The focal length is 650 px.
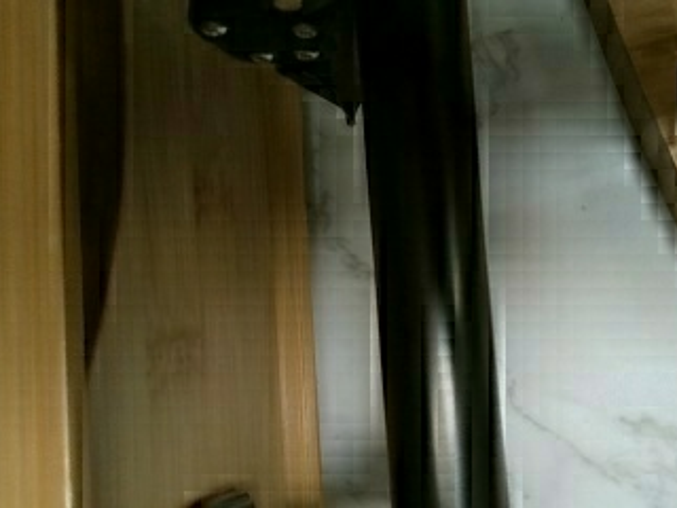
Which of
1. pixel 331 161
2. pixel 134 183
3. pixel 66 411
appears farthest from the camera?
pixel 331 161

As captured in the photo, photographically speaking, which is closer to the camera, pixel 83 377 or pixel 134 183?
pixel 83 377

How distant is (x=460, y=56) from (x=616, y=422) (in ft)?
0.42

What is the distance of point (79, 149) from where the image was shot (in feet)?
0.30

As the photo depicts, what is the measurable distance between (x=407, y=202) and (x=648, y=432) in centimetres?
12.4

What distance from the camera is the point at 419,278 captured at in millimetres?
116

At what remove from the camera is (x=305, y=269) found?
7.92 inches

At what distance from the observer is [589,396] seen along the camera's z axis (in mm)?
194

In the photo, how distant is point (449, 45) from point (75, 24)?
0.06 metres

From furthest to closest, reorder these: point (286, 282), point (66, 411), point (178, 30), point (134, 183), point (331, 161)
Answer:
point (331, 161) → point (286, 282) → point (178, 30) → point (134, 183) → point (66, 411)

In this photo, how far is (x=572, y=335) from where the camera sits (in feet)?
0.64

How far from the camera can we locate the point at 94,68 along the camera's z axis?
0.10 metres

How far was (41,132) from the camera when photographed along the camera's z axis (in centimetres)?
8.7

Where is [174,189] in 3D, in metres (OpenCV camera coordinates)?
(-0.032, -0.013, 0.130)

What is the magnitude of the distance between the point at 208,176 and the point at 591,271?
0.390 ft

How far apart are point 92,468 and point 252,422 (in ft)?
0.24

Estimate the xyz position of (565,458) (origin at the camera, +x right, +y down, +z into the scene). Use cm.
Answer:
(6.9, 6.2, 19.4)

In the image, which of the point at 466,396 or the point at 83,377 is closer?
the point at 83,377

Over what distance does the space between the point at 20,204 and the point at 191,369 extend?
0.05m

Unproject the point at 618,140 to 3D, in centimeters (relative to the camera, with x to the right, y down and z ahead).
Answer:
(8.6, -3.5, 19.5)

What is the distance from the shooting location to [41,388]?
86 mm

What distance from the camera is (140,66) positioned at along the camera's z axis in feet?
0.39
